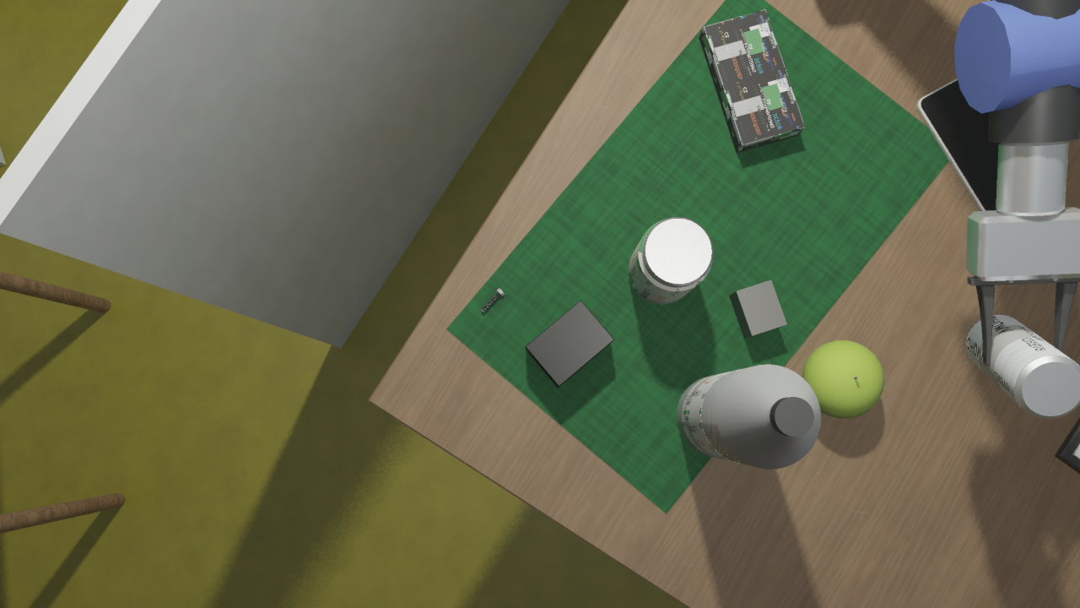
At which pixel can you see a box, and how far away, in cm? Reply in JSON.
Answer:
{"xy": [751, 81], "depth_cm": 102.5}

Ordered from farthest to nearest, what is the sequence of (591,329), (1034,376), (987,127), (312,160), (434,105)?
(434,105) → (312,160) → (987,127) → (591,329) → (1034,376)

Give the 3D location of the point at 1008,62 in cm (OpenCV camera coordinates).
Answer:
(35.0, -18.0, 69.2)

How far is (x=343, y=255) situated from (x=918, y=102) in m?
0.87

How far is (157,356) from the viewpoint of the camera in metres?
1.82

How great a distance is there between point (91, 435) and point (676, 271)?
138.1 centimetres

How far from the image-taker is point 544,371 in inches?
39.78

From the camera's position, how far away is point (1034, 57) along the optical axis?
690mm

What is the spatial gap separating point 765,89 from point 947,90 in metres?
0.21

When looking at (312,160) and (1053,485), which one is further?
(312,160)

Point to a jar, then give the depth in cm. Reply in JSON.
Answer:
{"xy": [670, 260], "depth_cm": 90.0}

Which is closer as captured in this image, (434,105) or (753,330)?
(753,330)

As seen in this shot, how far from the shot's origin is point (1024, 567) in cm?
99.5

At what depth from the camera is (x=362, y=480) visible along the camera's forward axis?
1.79 m

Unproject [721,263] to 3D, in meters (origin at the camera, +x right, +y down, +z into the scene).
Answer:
(0.203, -0.045, 1.033)

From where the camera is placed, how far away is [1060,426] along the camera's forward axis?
3.324 feet

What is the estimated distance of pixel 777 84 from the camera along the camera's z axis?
1.02 meters

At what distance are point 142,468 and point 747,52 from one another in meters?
1.39

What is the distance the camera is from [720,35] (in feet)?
3.38
